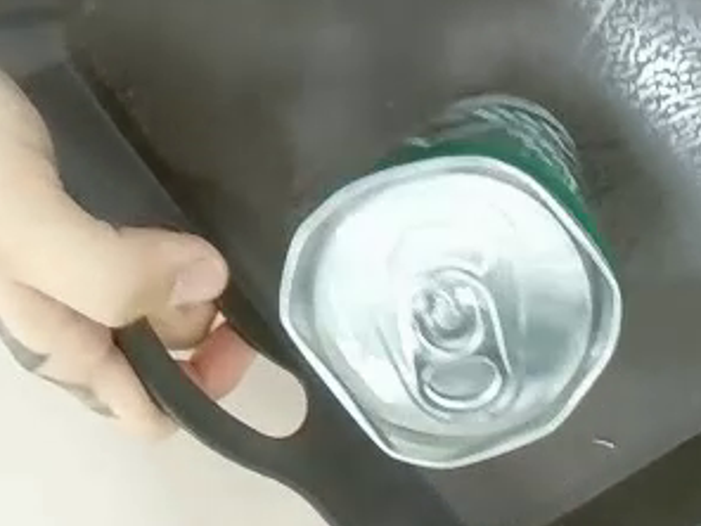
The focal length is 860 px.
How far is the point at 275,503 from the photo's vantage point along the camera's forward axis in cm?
52.1

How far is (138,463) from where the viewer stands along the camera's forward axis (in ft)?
1.753

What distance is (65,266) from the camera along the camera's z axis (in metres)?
0.234

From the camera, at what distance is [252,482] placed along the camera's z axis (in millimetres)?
519

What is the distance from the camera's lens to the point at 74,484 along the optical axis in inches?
21.76

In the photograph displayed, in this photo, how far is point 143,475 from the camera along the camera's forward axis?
0.537 meters

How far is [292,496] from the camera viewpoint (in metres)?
0.517
